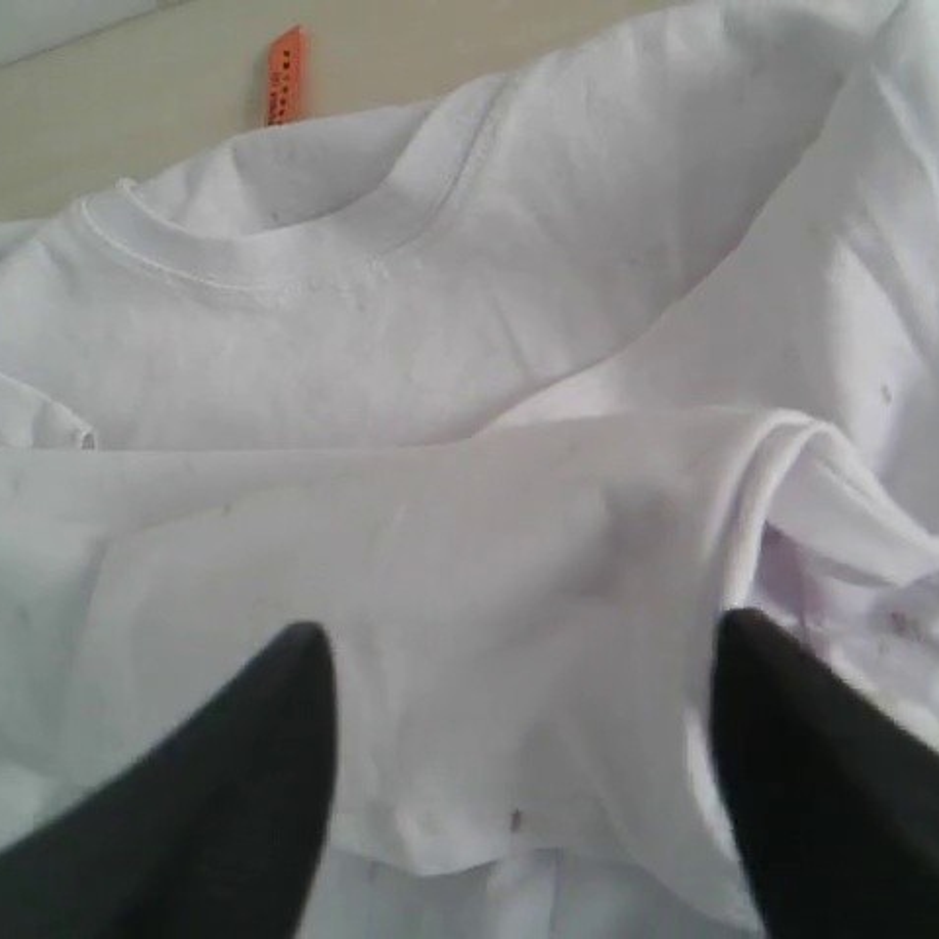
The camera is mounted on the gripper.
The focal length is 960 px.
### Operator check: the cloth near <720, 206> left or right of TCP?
Right

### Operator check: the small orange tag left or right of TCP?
Left

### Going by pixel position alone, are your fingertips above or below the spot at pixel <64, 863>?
Above

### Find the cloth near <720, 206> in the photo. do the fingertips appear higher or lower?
Lower

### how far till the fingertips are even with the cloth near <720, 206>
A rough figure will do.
14 centimeters

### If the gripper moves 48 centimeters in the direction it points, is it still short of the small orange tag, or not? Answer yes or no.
No

